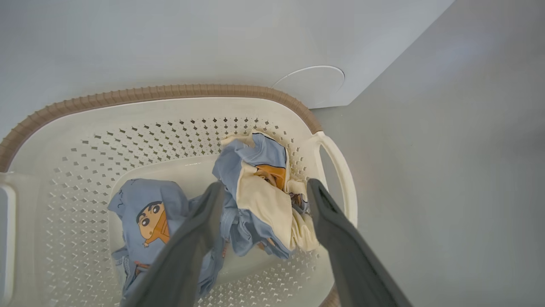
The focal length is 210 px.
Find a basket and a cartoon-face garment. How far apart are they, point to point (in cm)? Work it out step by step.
Basket: pixel (104, 139), depth ~ 21.8 cm
Cartoon-face garment: pixel (152, 215), depth ~ 22.4 cm
Offset across the image ~ 9.5 cm
Depth offset = 22.4 - 21.8 = 0.6 cm
Straight-line distance = sqrt(offset across the image**2 + depth offset**2) = sqrt(9.5**2 + 0.6**2) = 9.5 cm
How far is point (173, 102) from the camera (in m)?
0.208
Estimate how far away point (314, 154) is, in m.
0.217
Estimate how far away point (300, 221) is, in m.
0.221
